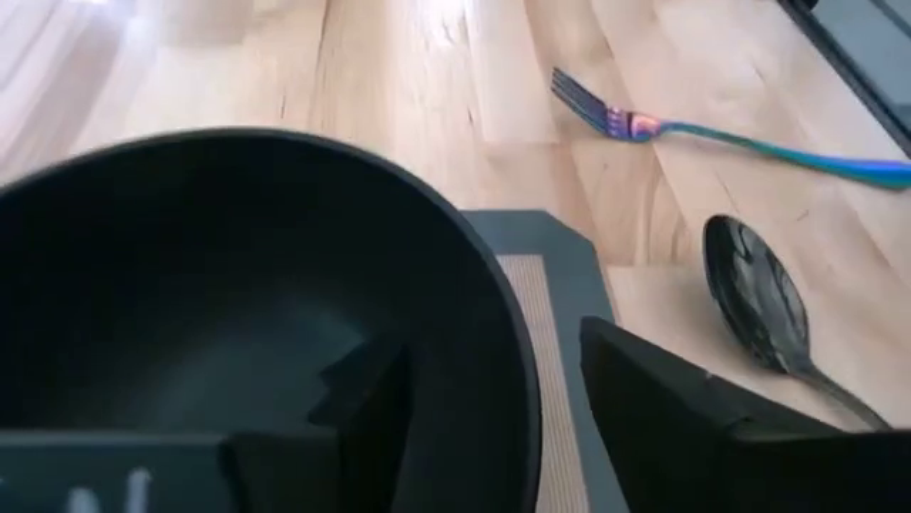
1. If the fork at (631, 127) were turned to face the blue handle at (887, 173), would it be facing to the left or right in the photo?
Right
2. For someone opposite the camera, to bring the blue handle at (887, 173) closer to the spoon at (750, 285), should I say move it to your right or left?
Right
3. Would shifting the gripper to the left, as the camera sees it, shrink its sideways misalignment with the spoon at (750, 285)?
No
